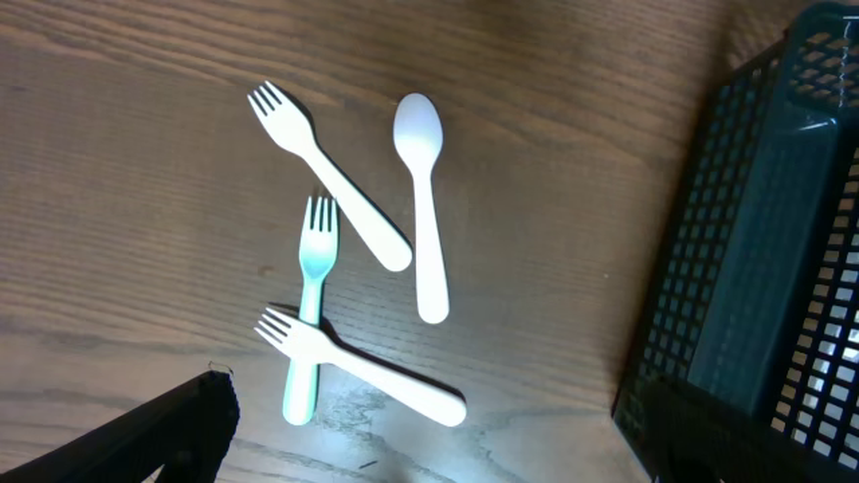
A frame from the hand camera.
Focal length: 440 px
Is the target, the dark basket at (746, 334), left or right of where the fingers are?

Right, judging by the image.

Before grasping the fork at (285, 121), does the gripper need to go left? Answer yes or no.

Yes.

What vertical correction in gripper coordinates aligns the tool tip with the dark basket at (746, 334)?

You'd move 12.9 centimeters down.

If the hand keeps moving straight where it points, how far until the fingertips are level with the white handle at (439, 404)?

About 15.8 centimeters, forward only.

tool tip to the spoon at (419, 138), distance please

Estimated at 23.1 centimeters.

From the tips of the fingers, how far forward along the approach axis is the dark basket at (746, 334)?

18.5 centimeters or so.

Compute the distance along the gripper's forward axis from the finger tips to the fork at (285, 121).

23.1 centimeters in the pointing direction.

